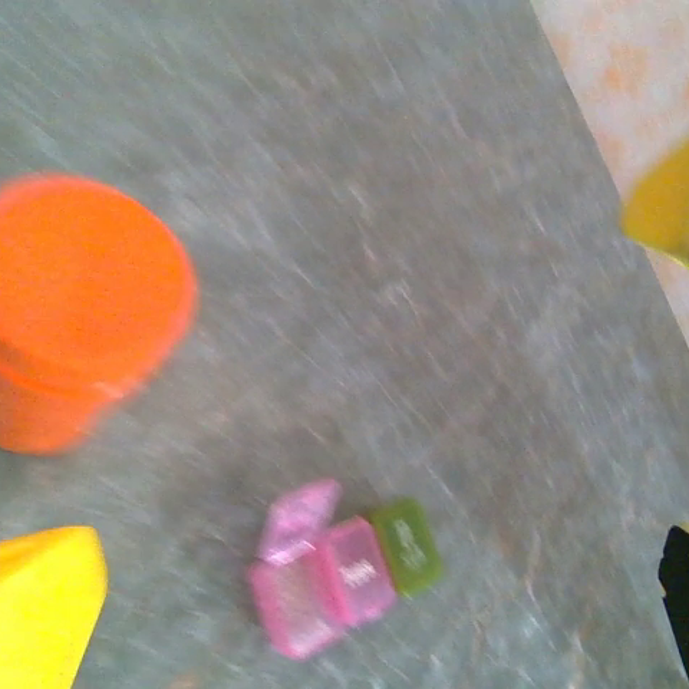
Question: Which is further into the scene, the orange bottle or the smaller green box?
Answer: the smaller green box

Question: How much is the distance from the orange bottle @ 72,286 to the smaller green box @ 401,524 in cm?
Answer: 18.6 cm

Question: The smaller green box: how long in cm?
Answer: 4.2 cm

